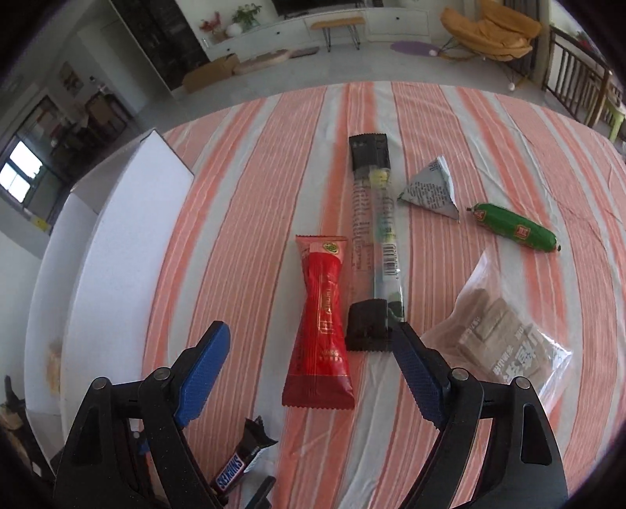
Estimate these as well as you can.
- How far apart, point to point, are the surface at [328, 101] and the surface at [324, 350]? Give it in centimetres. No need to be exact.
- 33 cm
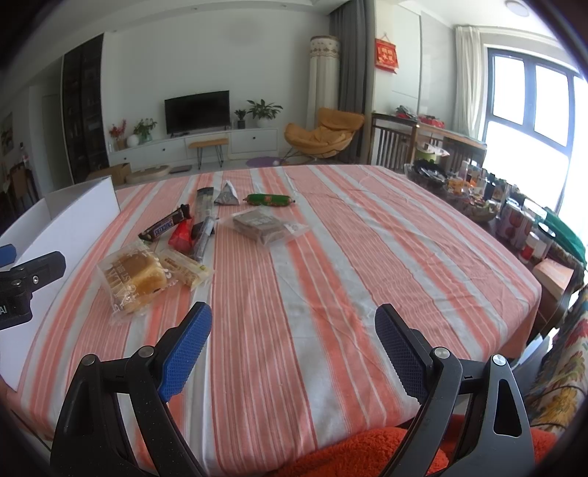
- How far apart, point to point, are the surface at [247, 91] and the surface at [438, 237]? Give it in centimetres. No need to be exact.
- 302 cm
